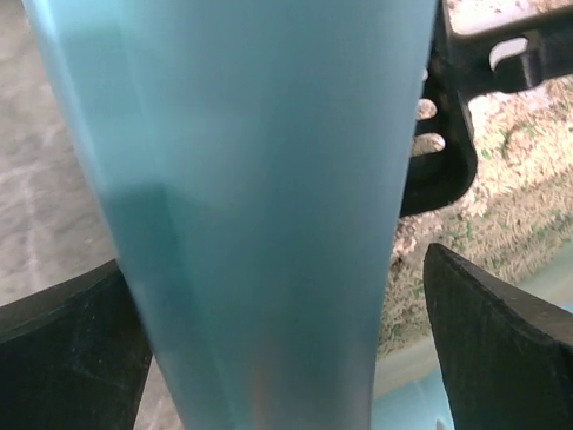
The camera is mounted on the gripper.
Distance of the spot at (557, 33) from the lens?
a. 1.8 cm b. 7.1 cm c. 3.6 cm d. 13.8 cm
d.

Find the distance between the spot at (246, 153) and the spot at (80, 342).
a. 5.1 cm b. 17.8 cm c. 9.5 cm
a.

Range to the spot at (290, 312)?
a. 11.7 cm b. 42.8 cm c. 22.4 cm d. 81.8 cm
a.

